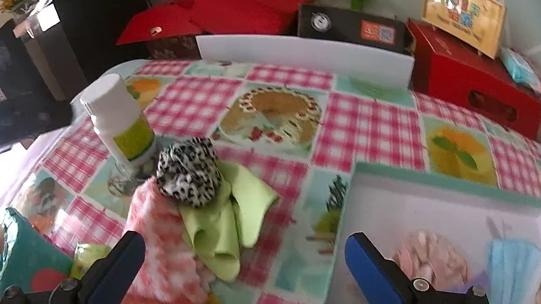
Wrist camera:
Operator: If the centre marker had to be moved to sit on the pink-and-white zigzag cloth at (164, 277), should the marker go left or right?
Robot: left
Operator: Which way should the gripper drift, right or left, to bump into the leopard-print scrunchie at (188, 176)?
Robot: left
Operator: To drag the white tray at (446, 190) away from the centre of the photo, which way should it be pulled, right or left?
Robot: right
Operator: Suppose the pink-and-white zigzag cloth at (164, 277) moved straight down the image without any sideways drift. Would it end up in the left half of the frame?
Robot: yes
